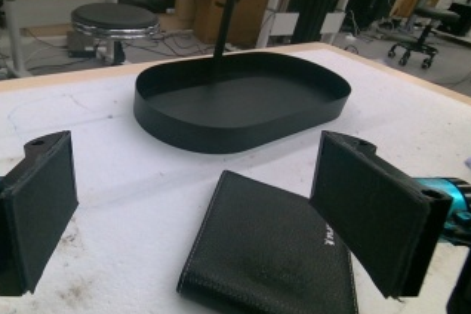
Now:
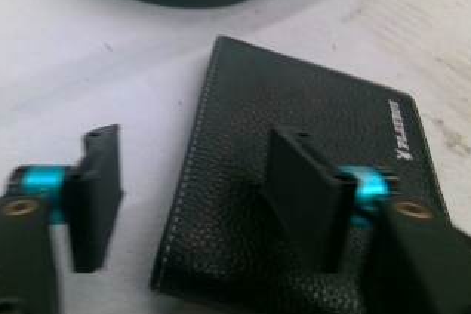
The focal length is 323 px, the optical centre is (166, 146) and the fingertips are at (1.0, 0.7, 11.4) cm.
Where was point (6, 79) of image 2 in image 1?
[106, 186]
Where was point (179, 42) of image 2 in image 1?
[202, 172]
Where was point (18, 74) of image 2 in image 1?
[112, 185]
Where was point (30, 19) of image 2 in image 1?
[119, 156]
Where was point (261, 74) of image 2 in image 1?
[247, 194]
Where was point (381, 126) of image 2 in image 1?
[319, 228]
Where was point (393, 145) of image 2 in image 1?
[323, 237]
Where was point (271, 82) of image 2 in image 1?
[253, 198]
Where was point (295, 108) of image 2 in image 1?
[265, 214]
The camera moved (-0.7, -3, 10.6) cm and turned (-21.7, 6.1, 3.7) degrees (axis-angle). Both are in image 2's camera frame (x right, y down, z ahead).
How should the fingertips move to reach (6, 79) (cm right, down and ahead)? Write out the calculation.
Same point in image 1: (106, 186)
Lens distortion: small
Corrected for the turn = (106, 186) rotated by (21.7, -6.1, -3.7) degrees = (66, 66)
Shift in x = 66 - 6 = 60 px
Pixels from centre = 66 - 166 = -100 px
Depth = (focal length · move right - pixels from centre · move ahead) / shift = (323 · (-0.7) - (-100) · 10.6) / 60 = (-226.1 - (-1060)) / 60 = 833.9 / 60 = 13.9 cm
Right of the camera = (x - centre x) · depth / focal length = (6 - 166) · 13.9 / 323 = -6.9 cm
Down from the camera = (y - centre y) · depth / focal length = (79 - 146) · 13.9 / 323 = -2.9 cm
Offset = (right, down, depth) - fingertips = (-6.9, -2.9, 13.9) - (1.0, 0.7, 11.4) = (-7.9, -3.6, 2.5) cm
Between the fingers? no
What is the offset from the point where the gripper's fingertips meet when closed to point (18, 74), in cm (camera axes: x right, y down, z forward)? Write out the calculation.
Same point in image 1: (112, 185)
Lens distortion: small
Corrected for the turn = (112, 185) rotated by (21.7, -6.1, -3.7) degrees = (72, 65)
Shift in x = 72 - 18 = 54 px
Pixels from centre = 72 - 166 = -94 px
Depth = (focal length · move right - pixels from centre · move ahead) / shift = (323 · (-0.7) - (-94) · 10.6) / 54 = (-226.1 - (-996.4)) / 54 = 770.3 / 54 = 14.3 cm
Right of the camera = (x - centre x) · depth / focal length = (18 - 166) · 14.3 / 323 = -6.6 cm
Down from the camera = (y - centre y) · depth / focal length = (74 - 146) · 14.3 / 323 = -3.2 cm
Offset = (right, down, depth) - fingertips = (-6.6, -3.2, 14.3) - (1.0, 0.7, 11.4) = (-7.6, -3.9, 2.9) cm
Between the fingers? no
